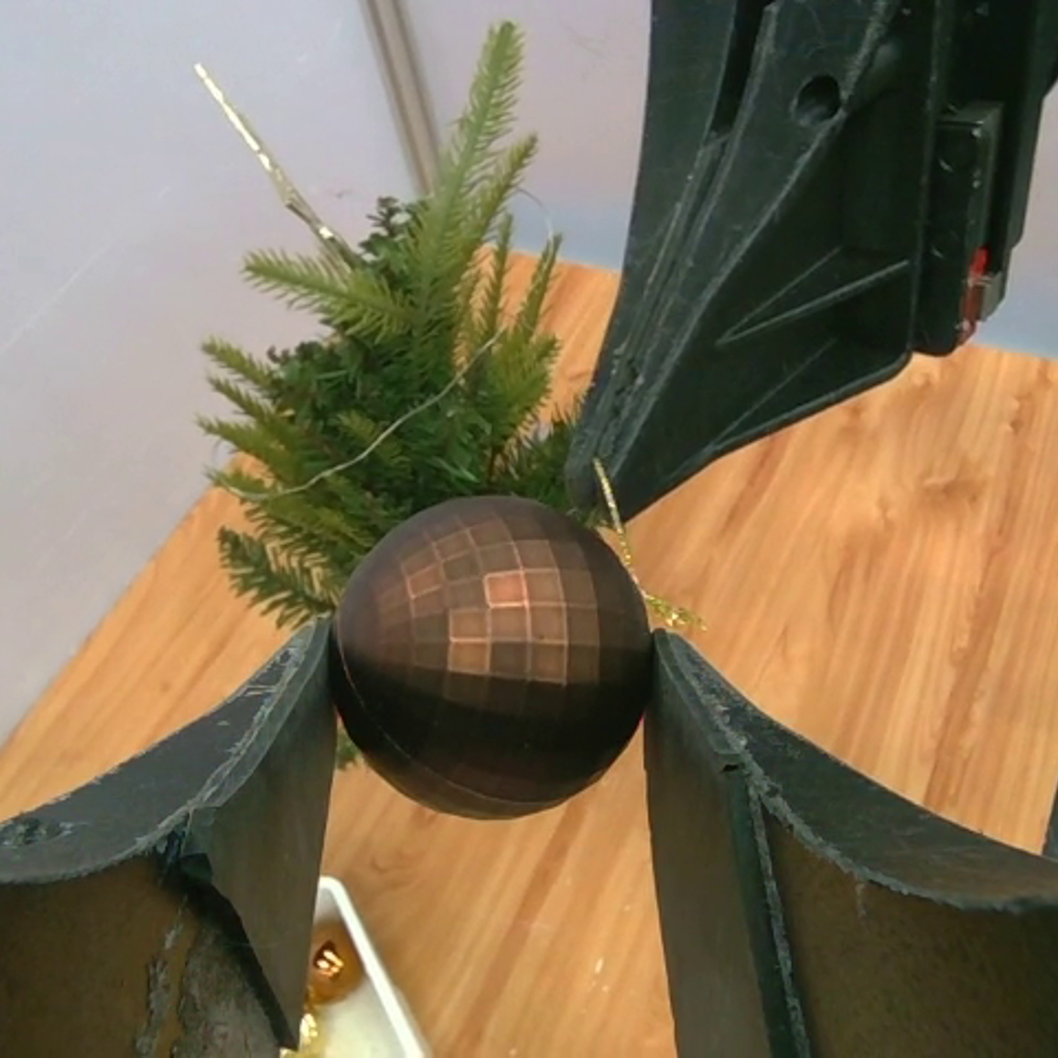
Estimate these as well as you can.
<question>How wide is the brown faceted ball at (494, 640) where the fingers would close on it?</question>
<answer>Looks like 4.3 cm.</answer>
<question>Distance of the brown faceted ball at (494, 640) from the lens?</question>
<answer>12.2 cm, roughly.</answer>
